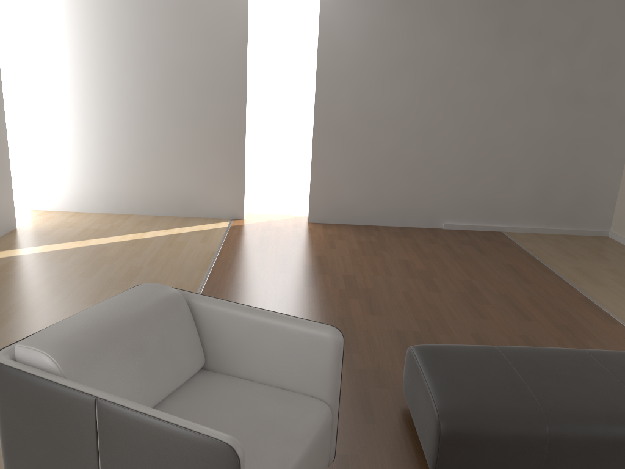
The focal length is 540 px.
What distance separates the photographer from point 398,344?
331 centimetres

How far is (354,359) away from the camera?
3102 millimetres

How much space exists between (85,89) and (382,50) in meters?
3.04

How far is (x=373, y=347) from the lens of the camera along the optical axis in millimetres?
3258

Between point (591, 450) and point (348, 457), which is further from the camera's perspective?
point (348, 457)

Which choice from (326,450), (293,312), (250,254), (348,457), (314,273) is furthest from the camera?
(250,254)

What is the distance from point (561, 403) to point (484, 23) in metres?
4.36

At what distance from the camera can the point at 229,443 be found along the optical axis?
135 centimetres

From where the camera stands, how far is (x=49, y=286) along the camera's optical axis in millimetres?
3863

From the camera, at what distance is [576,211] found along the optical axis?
6.01 meters

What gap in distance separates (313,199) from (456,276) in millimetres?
1941

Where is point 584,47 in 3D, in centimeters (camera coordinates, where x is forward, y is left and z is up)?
(552, -277, 191)

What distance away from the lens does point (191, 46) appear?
213 inches

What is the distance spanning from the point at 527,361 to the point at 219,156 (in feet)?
13.3

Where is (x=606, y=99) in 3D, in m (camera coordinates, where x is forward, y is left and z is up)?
(5.67, -3.09, 1.42)

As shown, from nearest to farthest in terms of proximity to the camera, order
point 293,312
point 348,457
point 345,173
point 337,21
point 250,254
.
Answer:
point 348,457
point 293,312
point 250,254
point 337,21
point 345,173

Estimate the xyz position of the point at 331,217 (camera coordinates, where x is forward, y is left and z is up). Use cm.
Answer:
(595, -21, 18)

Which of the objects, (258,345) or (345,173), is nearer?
(258,345)

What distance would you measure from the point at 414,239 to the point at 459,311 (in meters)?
1.78

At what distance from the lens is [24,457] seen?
1.68 meters

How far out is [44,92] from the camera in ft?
18.0

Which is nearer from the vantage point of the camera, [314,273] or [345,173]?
[314,273]

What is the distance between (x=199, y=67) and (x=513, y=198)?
142 inches
